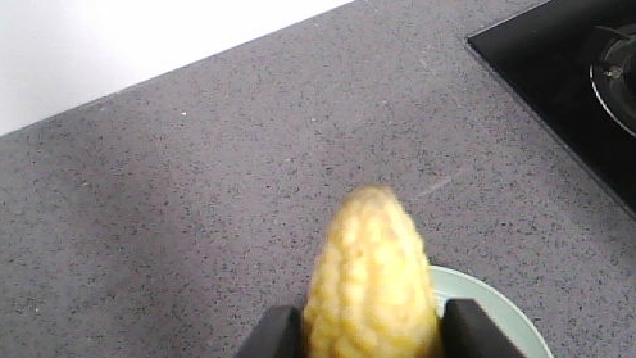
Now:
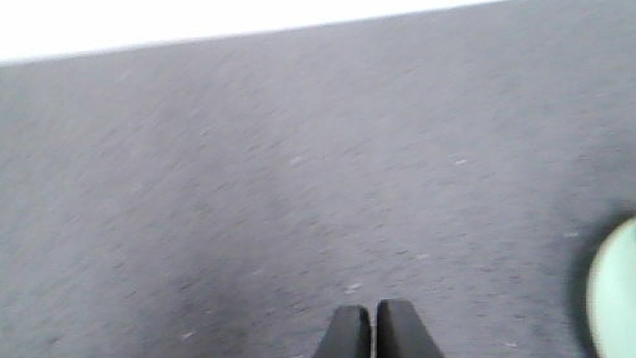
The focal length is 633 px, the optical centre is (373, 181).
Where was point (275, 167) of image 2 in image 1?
out of view
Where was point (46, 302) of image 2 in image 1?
out of view
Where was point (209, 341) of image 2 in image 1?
out of view
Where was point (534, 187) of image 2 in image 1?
[226, 290]
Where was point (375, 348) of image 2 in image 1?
on the gripper
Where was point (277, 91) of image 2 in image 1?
out of view
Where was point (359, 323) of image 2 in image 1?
on the gripper
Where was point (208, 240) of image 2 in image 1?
out of view
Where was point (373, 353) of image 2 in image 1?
on the gripper
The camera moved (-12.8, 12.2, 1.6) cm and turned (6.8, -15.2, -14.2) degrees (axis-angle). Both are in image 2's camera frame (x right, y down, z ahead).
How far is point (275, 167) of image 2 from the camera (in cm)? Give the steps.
Same point in image 1: out of view, so can't triangulate
Depth by eye ≈ 47.0 cm
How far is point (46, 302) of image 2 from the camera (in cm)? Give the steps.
Same point in image 1: out of view, so can't triangulate
Depth by eye ≈ 39.2 cm
